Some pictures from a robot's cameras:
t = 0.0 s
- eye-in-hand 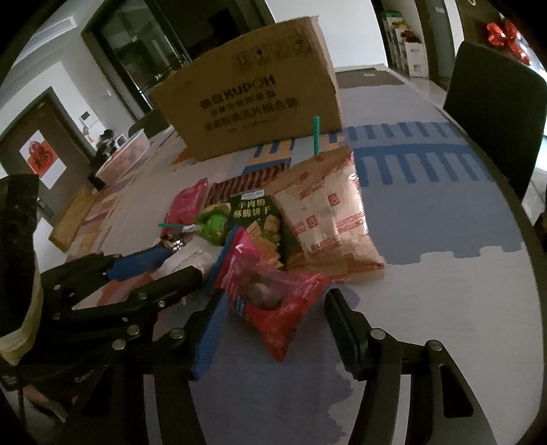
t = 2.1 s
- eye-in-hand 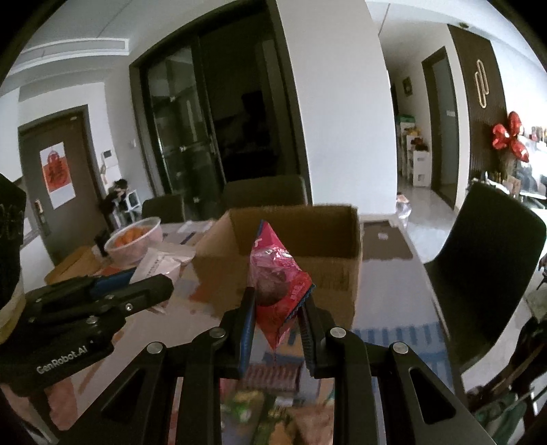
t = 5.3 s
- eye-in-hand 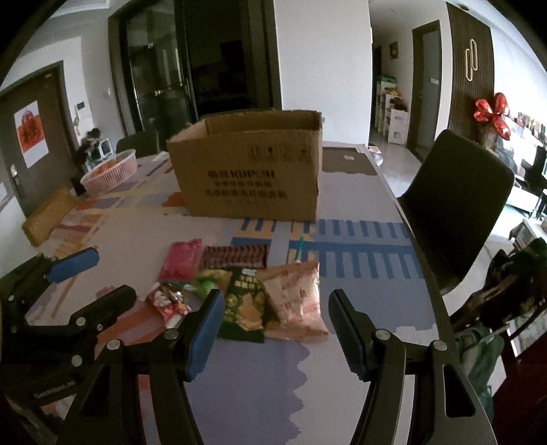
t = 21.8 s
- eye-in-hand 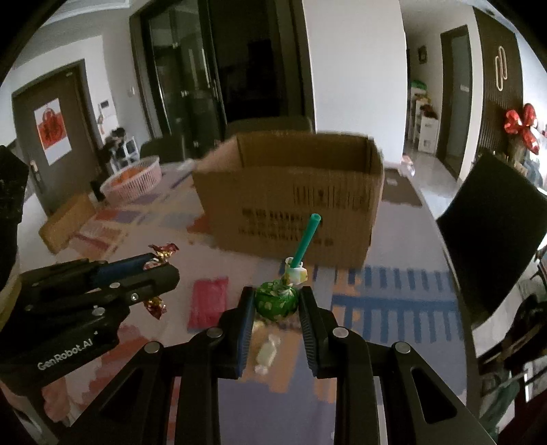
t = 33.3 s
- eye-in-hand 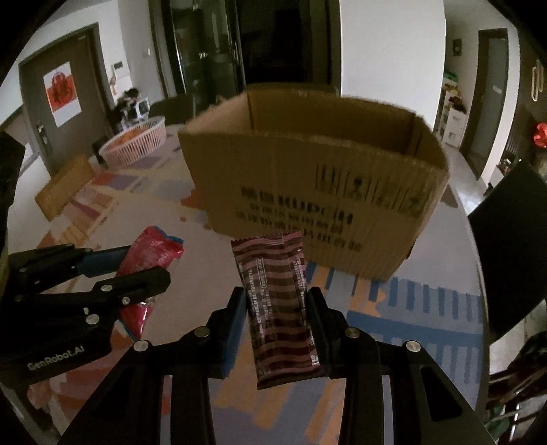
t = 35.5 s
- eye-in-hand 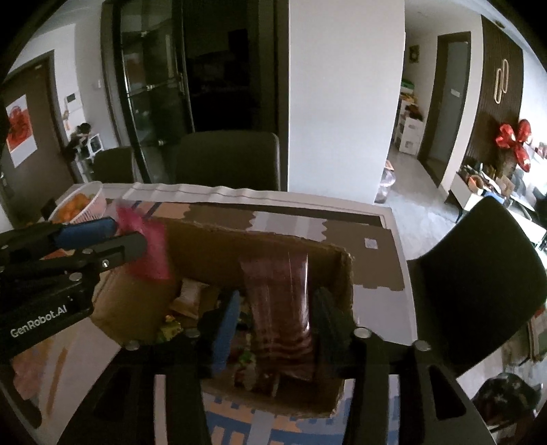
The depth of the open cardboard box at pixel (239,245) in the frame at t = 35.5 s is 22 cm.
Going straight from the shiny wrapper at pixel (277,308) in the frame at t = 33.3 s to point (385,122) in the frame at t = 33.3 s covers 24 cm.
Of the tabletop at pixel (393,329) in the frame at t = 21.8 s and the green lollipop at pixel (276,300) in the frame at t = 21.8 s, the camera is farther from the tabletop.
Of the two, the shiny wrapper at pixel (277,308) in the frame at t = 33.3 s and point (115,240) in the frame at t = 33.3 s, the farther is point (115,240) in the frame at t = 33.3 s.
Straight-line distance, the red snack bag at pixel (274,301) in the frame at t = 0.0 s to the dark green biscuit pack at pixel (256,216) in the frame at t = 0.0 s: 7 cm.
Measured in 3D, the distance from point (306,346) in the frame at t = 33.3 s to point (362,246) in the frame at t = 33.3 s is 11 cm.
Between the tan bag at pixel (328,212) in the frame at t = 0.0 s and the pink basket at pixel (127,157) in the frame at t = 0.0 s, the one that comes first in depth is the tan bag.
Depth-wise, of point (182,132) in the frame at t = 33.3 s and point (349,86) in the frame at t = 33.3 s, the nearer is point (182,132) in the frame at t = 33.3 s.
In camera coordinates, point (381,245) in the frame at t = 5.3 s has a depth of 29 cm.
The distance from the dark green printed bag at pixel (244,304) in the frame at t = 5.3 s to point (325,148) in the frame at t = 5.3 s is 55 cm.
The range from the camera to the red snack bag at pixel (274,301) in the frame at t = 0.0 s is 11 cm.
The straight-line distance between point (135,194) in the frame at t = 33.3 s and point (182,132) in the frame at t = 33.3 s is 31 cm.
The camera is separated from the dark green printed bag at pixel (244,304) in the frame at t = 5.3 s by 22 cm.
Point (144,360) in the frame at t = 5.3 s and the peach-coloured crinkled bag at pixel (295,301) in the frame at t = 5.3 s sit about 15 cm from each other.
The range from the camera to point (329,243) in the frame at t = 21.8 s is 26 cm.
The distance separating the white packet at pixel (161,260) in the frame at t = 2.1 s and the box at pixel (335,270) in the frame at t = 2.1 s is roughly 17 cm.
